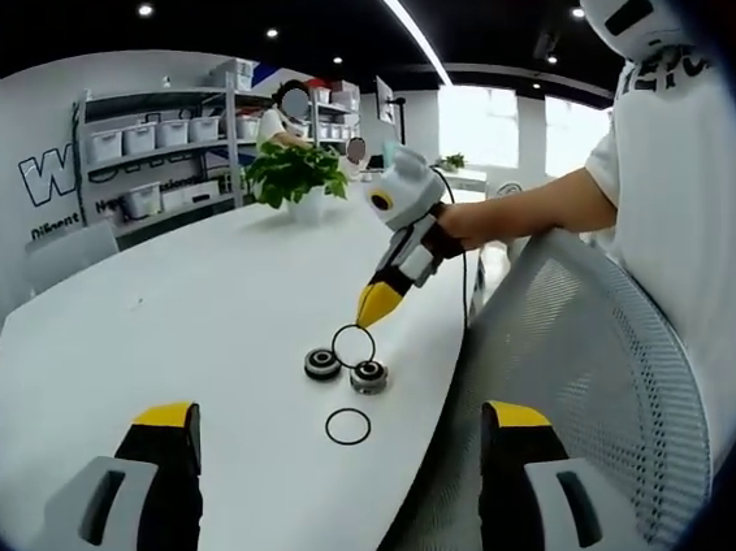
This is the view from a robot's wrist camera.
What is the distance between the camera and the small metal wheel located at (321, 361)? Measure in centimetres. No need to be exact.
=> About 30 centimetres.
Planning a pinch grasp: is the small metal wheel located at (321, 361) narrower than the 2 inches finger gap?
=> Yes.
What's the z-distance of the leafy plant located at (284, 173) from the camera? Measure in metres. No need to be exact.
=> About 0.86 metres.
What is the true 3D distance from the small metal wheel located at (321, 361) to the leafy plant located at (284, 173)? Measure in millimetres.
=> About 745 millimetres.
